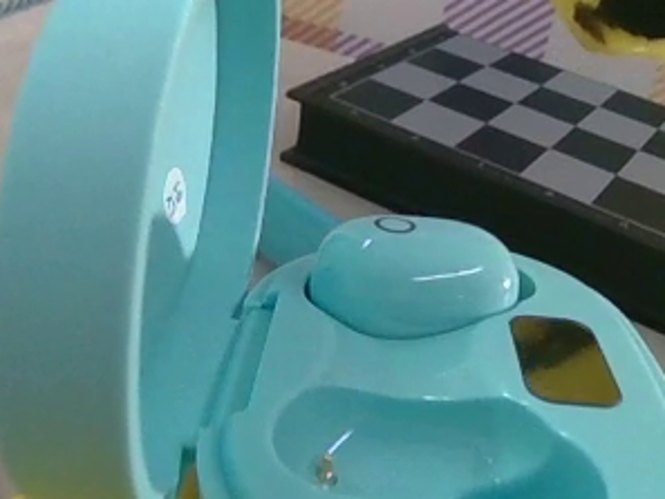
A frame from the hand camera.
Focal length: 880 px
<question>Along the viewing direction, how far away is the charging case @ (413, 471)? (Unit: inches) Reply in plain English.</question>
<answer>The charging case @ (413, 471) sits 2.6 inches from the camera.</answer>
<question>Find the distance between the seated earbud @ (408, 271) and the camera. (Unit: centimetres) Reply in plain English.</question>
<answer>In camera coordinates, the seated earbud @ (408, 271) has a depth of 8.2 centimetres.</answer>
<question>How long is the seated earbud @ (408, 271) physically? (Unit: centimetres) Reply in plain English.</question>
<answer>The length of the seated earbud @ (408, 271) is about 2.0 centimetres.</answer>
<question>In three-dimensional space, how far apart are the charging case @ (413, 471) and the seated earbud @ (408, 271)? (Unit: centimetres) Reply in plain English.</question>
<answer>The direct distance between the charging case @ (413, 471) and the seated earbud @ (408, 271) works out to 2.0 centimetres.</answer>
